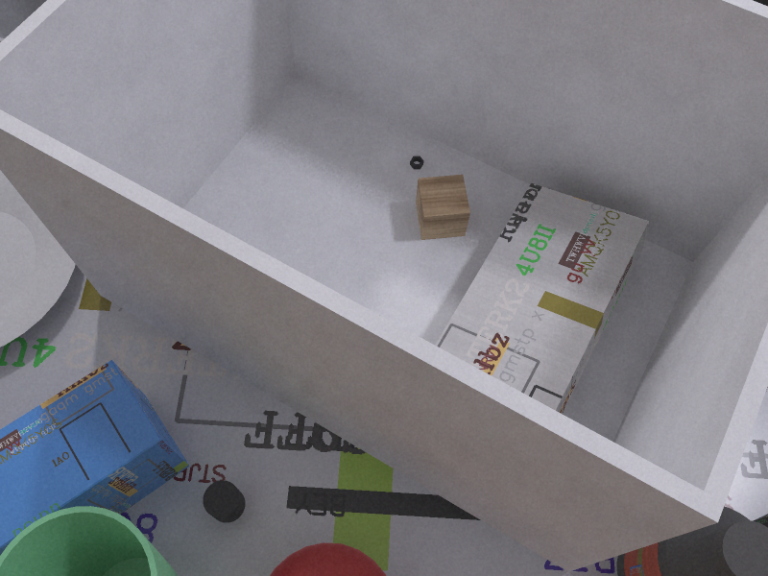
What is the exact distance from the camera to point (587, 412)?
50.0 centimetres

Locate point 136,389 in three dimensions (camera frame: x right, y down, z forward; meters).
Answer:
(-0.162, 0.066, 0.471)

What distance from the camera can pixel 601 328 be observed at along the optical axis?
0.494 meters

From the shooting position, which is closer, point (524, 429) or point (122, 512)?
point (524, 429)

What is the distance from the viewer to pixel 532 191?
53.6cm

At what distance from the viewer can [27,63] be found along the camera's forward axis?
364 mm

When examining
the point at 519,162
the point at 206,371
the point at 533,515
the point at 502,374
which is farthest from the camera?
the point at 519,162

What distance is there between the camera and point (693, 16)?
0.389 metres

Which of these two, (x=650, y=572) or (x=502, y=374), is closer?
(x=650, y=572)

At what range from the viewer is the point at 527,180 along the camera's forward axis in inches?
22.77

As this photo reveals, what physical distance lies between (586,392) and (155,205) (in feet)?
1.074

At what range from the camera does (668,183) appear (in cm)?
50.0

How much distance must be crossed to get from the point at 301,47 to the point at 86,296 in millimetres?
262

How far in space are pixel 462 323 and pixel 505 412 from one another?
0.678 ft

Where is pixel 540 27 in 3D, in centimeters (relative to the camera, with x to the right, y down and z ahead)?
(9.7, -16.2, 44.9)

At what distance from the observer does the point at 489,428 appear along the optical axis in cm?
31.0

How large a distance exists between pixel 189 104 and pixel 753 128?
0.366 m
